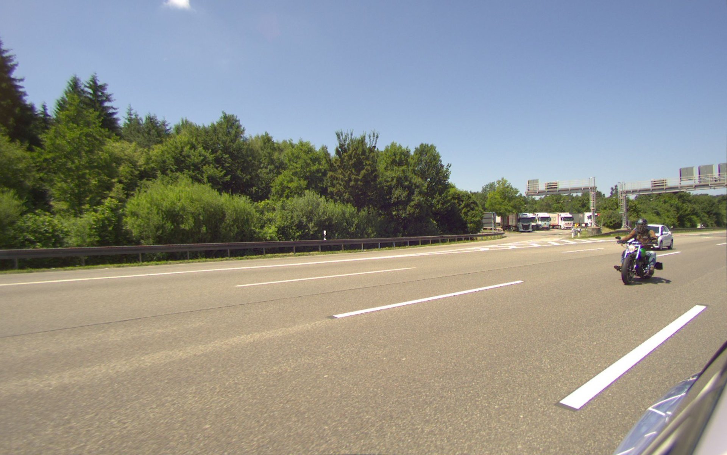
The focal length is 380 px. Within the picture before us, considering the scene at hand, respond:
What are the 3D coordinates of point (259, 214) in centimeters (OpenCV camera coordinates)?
(-738, -64, 2801)

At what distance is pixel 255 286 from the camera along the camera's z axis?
864cm

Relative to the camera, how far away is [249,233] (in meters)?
25.4

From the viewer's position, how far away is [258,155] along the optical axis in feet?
150

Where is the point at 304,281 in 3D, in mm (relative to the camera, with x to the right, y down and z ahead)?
(-1338, 1399, 9395)

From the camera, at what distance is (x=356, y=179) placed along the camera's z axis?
33.3m

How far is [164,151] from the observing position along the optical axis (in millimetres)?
37829

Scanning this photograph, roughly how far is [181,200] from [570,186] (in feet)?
165

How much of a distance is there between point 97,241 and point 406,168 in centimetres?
2803

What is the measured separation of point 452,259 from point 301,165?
21993 millimetres

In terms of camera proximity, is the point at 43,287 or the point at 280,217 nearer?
the point at 43,287

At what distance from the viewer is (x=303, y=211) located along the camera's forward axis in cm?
2919

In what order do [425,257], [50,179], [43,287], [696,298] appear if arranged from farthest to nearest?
[50,179] > [425,257] > [43,287] > [696,298]

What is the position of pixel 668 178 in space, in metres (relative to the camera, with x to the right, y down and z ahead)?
(41.61, -5.84, 50.43)

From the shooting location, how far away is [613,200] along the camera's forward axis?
222 feet

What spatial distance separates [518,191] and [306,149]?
184ft

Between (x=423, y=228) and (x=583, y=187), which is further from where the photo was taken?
(x=583, y=187)

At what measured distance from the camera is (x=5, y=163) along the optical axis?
19675 millimetres

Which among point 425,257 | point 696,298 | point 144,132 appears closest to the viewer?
point 696,298

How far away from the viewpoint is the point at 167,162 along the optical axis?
3631 cm

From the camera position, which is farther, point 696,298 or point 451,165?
point 451,165

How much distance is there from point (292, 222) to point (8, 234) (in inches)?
621

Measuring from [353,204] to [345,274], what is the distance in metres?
24.7
